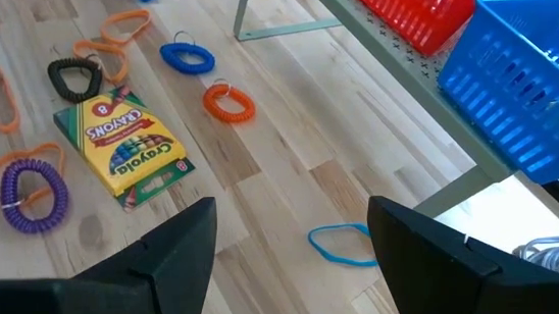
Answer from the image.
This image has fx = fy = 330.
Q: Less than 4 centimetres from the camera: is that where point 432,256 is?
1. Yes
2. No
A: 2
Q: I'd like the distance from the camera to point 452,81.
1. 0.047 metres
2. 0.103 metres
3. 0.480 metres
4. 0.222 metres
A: 4
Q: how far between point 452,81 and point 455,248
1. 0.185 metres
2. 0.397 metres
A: 1
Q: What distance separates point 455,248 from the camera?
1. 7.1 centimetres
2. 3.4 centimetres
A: 1
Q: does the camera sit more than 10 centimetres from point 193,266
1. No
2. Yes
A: 1
